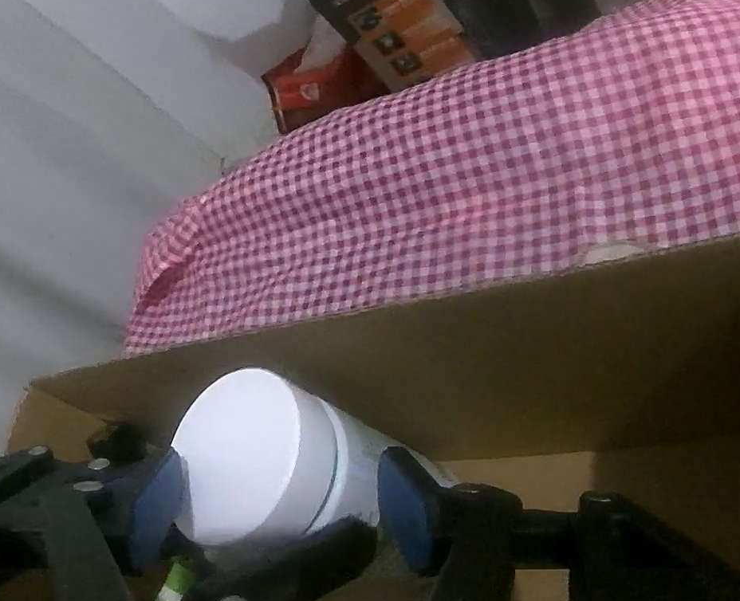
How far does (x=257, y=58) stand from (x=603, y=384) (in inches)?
50.80

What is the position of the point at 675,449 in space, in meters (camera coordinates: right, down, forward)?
(0.105, 0.049, 0.178)

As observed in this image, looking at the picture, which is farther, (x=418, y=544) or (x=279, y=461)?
(x=279, y=461)

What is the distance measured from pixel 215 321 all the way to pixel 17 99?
98.4 cm

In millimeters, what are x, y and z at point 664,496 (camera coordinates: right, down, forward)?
(100, 63, 174)

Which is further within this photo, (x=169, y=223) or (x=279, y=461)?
(x=169, y=223)

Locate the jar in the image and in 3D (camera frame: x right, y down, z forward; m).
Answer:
(254, 461), at (-0.026, 0.037, 0.130)

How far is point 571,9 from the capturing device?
0.874 m

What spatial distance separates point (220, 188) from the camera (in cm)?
39.1

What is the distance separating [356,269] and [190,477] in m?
0.194

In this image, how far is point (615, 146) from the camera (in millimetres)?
248

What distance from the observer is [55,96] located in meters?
1.074

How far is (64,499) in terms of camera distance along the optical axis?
0.083 metres

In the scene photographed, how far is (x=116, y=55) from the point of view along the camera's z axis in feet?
3.813

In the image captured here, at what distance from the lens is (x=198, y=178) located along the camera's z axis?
4.347 feet

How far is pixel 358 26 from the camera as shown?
940 mm

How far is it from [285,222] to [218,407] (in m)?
0.228

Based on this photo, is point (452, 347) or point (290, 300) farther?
point (290, 300)
